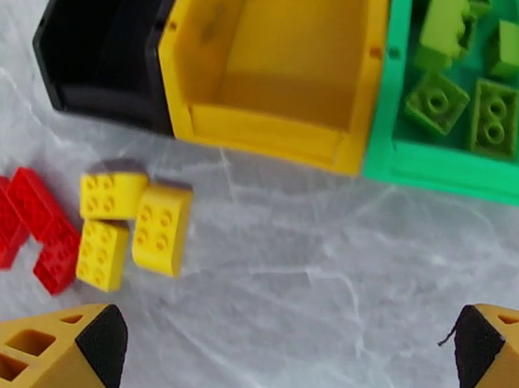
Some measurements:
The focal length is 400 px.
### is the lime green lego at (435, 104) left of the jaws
No.

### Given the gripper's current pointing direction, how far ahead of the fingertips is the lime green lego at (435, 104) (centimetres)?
16.3 cm.

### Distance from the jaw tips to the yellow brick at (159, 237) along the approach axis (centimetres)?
13.2 cm.

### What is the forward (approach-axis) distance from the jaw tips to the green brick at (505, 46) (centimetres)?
16.8 cm.

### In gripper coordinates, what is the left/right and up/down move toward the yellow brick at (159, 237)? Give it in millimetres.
86 mm left; 86 mm down.

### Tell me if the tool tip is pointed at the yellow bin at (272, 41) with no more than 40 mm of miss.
Yes.

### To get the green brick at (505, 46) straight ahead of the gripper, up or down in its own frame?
Up.

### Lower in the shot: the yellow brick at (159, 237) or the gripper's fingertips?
The gripper's fingertips.

